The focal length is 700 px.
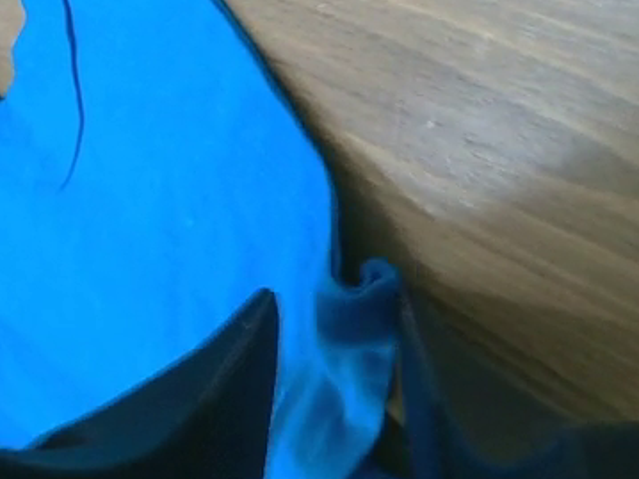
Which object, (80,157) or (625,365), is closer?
(625,365)

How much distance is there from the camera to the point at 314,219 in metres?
0.154

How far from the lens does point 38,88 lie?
225mm

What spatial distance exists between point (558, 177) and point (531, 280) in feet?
0.069

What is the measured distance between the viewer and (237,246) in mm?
172

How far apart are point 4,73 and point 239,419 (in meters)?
0.205

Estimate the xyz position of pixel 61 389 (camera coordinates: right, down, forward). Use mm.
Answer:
(-93, 54, 260)

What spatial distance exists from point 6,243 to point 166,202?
0.288 feet

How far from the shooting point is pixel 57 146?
0.736 feet

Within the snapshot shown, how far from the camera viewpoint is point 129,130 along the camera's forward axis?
7.62 inches

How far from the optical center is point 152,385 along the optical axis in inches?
3.83

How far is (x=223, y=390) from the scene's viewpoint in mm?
94

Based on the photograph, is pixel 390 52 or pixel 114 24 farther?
pixel 114 24

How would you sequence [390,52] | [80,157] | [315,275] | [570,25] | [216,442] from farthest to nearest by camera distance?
[80,157] > [315,275] > [390,52] > [570,25] > [216,442]

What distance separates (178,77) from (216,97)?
0.014 meters

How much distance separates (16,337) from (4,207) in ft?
0.186

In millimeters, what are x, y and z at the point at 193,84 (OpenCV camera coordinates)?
(-31, -38, 171)

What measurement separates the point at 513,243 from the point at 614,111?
31 millimetres

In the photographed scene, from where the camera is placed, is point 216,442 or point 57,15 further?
point 57,15

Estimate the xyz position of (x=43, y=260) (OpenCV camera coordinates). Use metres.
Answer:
(-0.089, 0.007, 0.233)

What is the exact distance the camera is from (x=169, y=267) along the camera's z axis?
0.191 m

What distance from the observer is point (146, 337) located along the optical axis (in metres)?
0.206

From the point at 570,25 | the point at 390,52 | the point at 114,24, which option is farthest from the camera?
the point at 114,24
